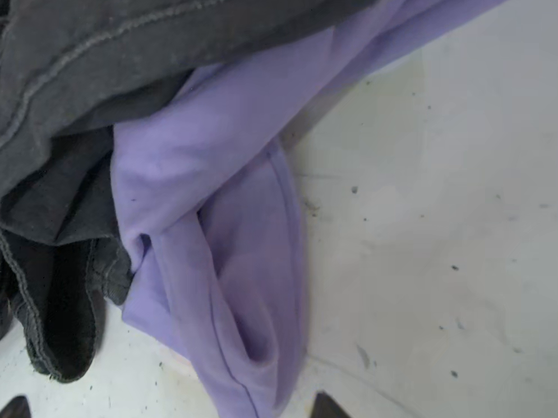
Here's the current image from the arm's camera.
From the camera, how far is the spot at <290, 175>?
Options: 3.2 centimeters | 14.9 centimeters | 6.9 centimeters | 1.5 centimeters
14.9 centimeters

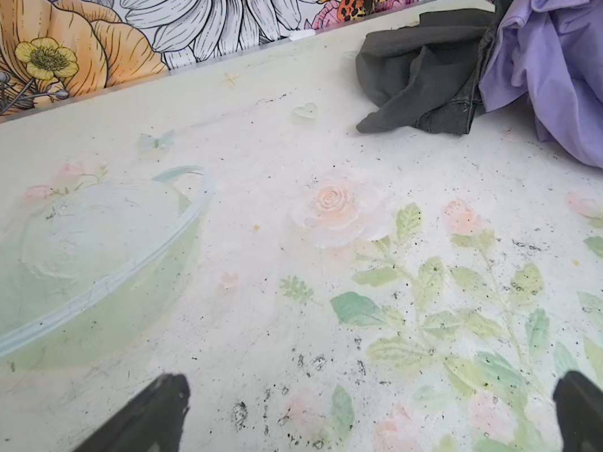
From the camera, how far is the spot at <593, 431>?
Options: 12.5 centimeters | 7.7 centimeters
7.7 centimeters

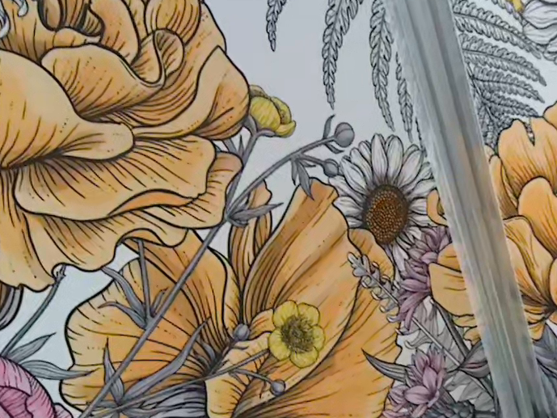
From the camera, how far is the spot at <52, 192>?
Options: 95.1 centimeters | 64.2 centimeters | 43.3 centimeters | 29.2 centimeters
43.3 centimeters

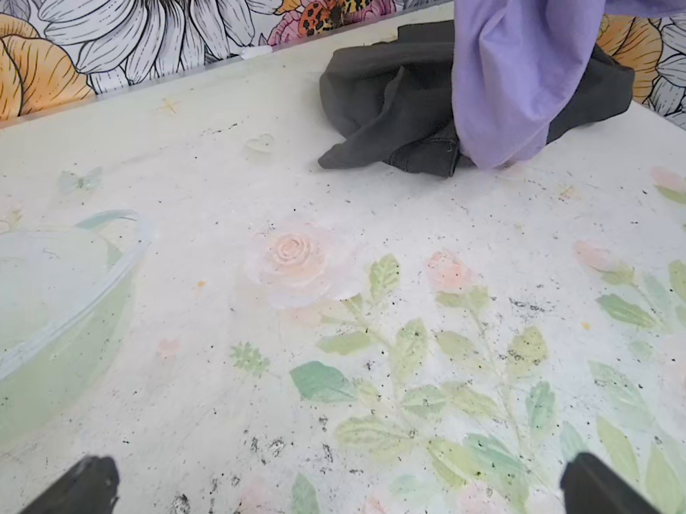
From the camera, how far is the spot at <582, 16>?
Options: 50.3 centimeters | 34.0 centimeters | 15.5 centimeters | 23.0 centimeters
34.0 centimeters

